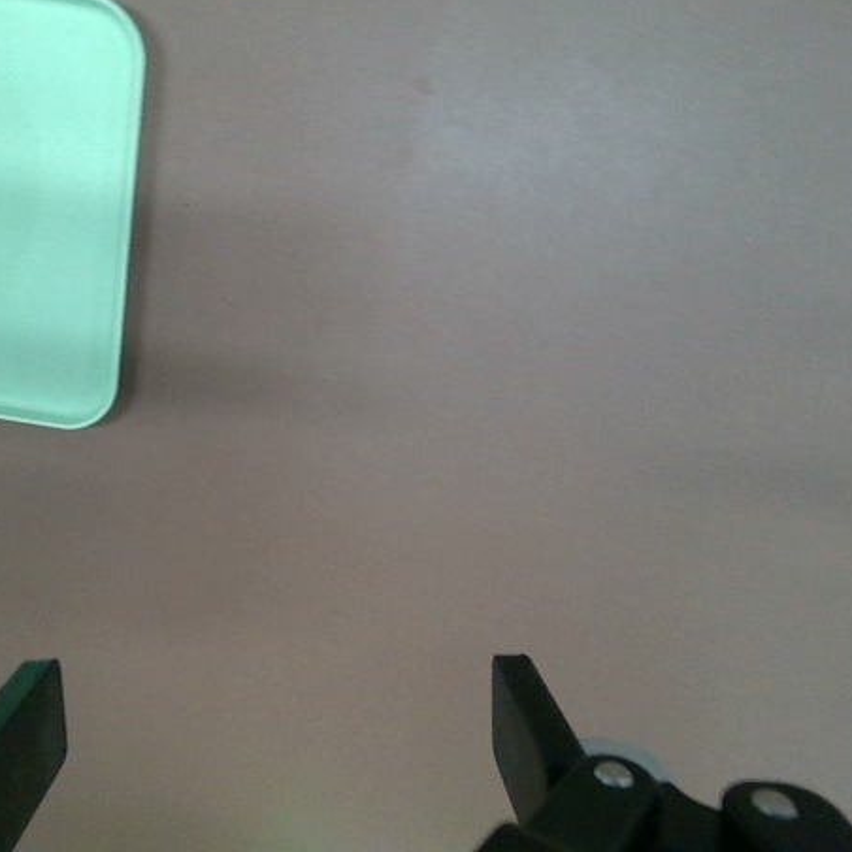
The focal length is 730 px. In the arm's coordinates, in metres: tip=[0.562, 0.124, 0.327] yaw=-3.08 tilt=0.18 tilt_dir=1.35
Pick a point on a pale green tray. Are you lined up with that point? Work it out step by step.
Pale green tray: at (17, 74)
Where the gripper would land: (329, 350)
Gap right in the image: about -0.182 m
Gap up in the image: about 0.171 m
Image right, in the arm's axes = (cos(yaw), sin(yaw)) = (cos(-3.08), sin(-3.08)) = (-0.998, -0.062)
Image up, in the arm's axes = (-sin(yaw), cos(yaw)) = (0.062, -0.998)
Move = gap right * image right + gap up * image up = -0.182 * (-0.998, -0.062) + 0.171 * (0.062, -0.998) = (0.192, -0.159) m
Target = tip + move = (0.562, 0.124) + (0.192, -0.159) = (0.754, -0.035) m
Distance to move = sqrt(0.192^2 + (-0.159)^2) = 0.249 m
Lined up (within 0.02 m)? 0.249 >= 0.02, so no
